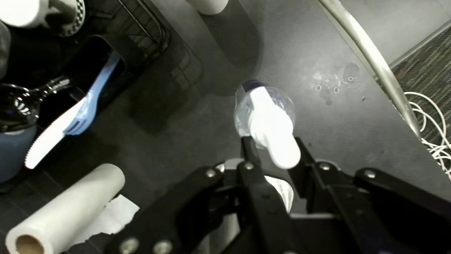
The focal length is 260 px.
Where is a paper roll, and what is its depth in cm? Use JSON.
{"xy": [44, 234], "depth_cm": 34.7}
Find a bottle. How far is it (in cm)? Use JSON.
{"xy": [265, 112], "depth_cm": 17.7}
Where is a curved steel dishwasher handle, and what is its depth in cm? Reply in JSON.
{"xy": [376, 61], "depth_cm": 50.6}
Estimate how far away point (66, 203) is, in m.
0.402
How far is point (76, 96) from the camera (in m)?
0.354
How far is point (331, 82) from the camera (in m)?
0.445
